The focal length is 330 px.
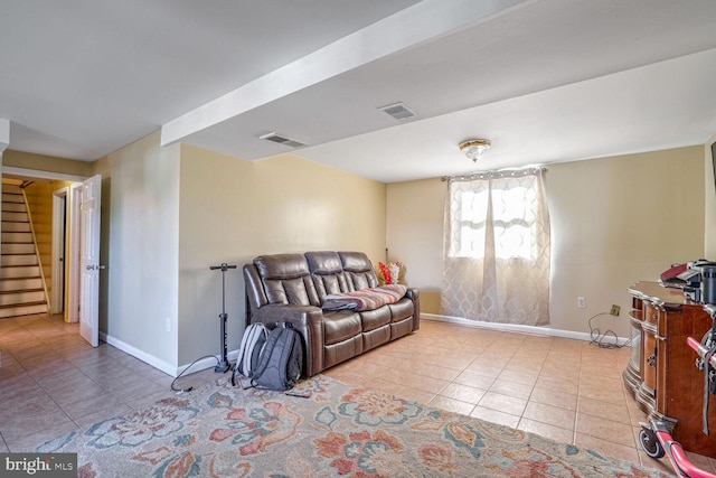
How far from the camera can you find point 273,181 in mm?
3789

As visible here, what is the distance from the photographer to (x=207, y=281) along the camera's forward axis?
313cm

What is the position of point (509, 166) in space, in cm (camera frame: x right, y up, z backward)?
(202, 97, -439)

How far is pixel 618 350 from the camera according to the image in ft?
11.9

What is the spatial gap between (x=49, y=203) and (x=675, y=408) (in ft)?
28.8

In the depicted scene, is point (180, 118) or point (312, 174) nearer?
point (180, 118)

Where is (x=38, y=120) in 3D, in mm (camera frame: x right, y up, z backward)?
(-2755, 1023, -2838)

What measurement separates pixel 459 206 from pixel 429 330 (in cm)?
186

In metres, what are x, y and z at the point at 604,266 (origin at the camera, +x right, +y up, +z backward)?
(2.97, -0.34, -3.96)

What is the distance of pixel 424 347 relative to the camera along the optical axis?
372 centimetres

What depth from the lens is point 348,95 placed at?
198cm

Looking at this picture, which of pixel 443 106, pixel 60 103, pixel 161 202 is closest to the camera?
pixel 443 106

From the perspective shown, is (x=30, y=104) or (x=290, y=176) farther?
(x=290, y=176)

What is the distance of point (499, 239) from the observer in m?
4.55

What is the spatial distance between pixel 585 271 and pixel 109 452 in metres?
4.81

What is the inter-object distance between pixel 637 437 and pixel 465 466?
3.78ft

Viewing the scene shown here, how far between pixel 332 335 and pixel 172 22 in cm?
248

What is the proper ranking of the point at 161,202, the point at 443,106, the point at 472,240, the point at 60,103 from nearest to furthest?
the point at 443,106 < the point at 60,103 < the point at 161,202 < the point at 472,240

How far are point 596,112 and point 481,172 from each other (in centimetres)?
209

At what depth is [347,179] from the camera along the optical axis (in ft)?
16.1

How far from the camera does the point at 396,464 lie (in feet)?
5.66

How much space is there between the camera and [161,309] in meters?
3.08

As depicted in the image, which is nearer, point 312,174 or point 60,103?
point 60,103
